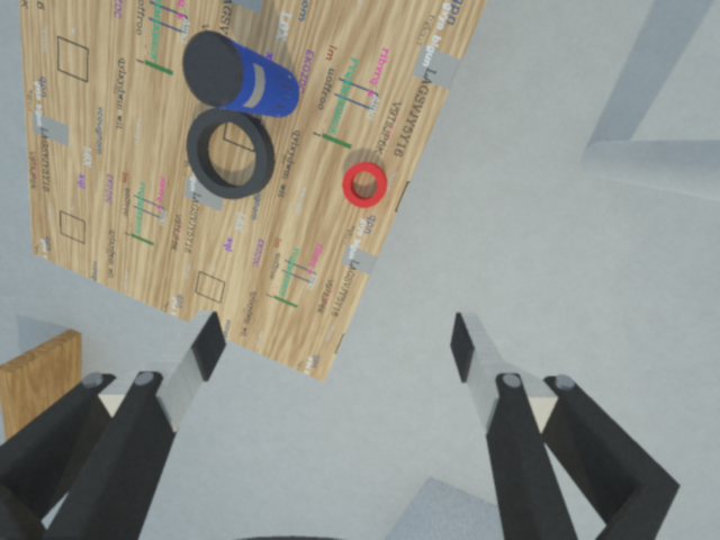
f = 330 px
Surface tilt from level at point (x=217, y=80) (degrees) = 0
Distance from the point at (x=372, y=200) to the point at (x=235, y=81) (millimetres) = 183
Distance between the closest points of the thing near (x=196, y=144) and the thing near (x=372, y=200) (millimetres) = 92
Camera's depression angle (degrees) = 67
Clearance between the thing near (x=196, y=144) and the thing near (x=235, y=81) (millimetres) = 15
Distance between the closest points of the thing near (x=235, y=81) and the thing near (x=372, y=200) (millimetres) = 92
